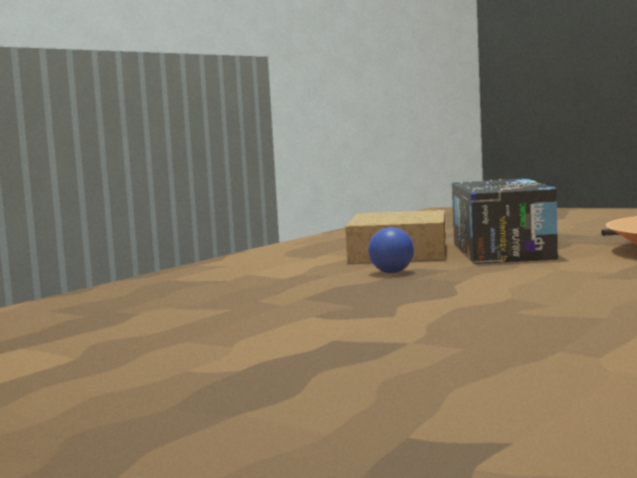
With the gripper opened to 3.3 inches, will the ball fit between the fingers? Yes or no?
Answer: yes
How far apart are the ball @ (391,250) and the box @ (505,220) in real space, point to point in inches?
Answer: ~4.5 inches
